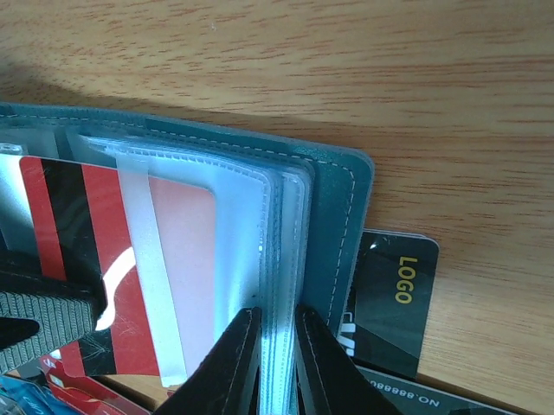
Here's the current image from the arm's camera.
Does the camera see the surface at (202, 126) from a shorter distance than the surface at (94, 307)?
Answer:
Yep.
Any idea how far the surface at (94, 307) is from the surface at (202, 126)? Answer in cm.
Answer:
7.1
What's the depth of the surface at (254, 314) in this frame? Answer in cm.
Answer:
8.8
